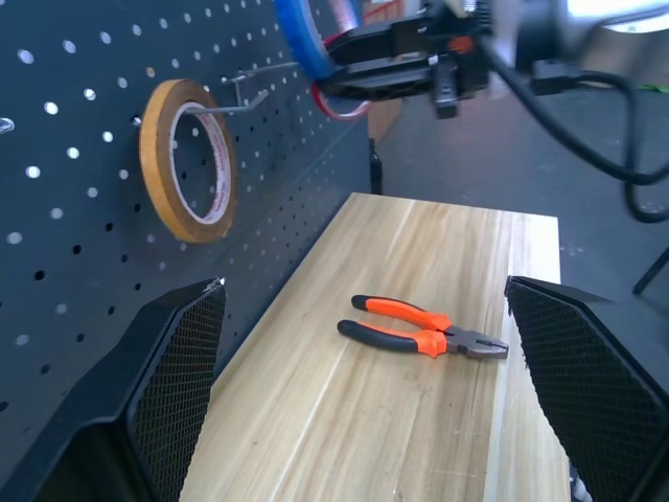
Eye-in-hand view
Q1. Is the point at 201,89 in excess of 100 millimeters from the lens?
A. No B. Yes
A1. B

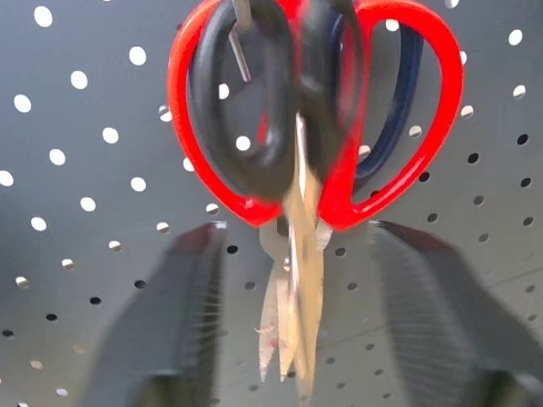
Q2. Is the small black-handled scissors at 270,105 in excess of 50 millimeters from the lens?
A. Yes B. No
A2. A

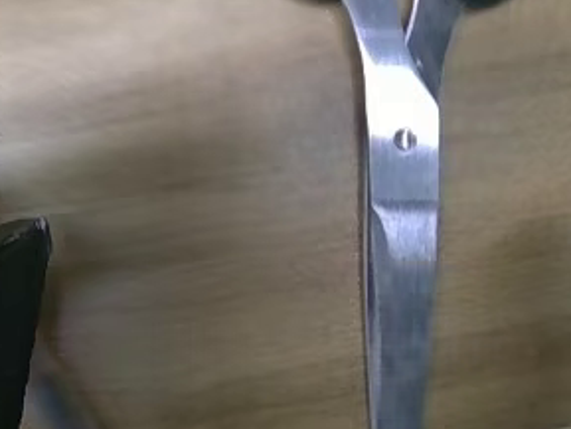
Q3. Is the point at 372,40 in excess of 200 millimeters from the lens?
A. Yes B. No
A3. B

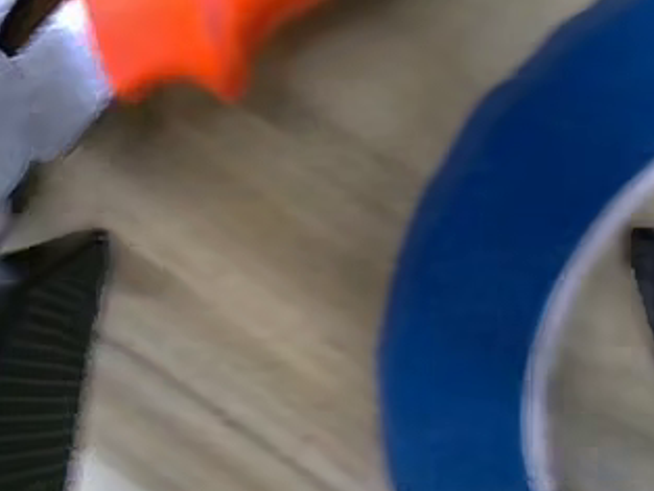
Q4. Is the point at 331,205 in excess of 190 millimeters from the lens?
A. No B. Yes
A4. A

